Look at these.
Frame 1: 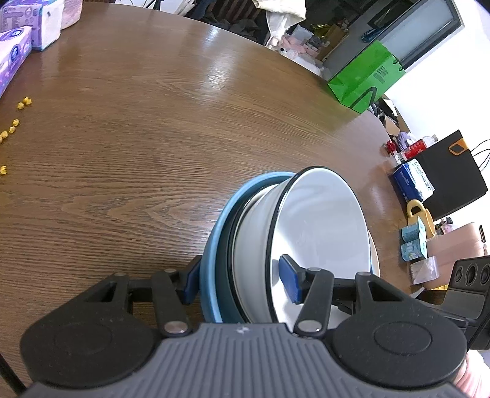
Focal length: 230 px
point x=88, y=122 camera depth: 23.3 cm
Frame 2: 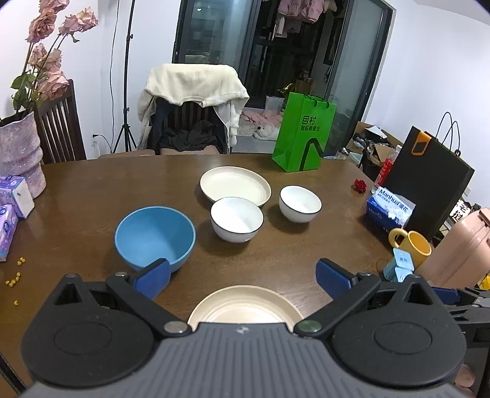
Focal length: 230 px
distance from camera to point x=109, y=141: 169.1 cm
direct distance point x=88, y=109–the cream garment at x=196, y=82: 80.7 cm
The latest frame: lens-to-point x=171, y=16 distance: 133.5 cm
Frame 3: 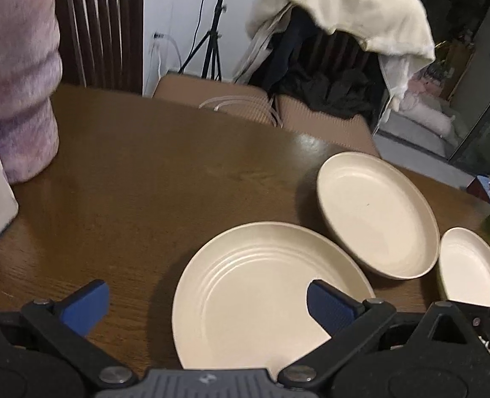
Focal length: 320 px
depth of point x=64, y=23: 43.5 cm
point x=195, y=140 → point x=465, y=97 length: 385.1 cm
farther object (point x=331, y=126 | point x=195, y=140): point x=331, y=126
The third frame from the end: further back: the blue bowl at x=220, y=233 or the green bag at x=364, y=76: the green bag
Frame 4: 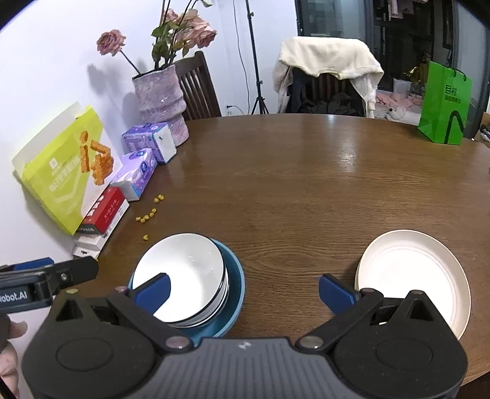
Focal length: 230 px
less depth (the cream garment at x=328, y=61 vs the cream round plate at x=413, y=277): the cream round plate
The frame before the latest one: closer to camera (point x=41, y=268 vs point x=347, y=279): point x=41, y=268
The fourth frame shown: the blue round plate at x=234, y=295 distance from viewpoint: 26.1 cm
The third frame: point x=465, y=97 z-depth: 292.4 cm
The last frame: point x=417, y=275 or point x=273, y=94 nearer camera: point x=417, y=275
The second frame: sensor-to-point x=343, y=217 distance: 68.1 cm
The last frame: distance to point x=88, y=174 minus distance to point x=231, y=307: 13.7 cm
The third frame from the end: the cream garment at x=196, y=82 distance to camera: 126.7 cm
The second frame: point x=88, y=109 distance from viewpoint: 124.0 cm
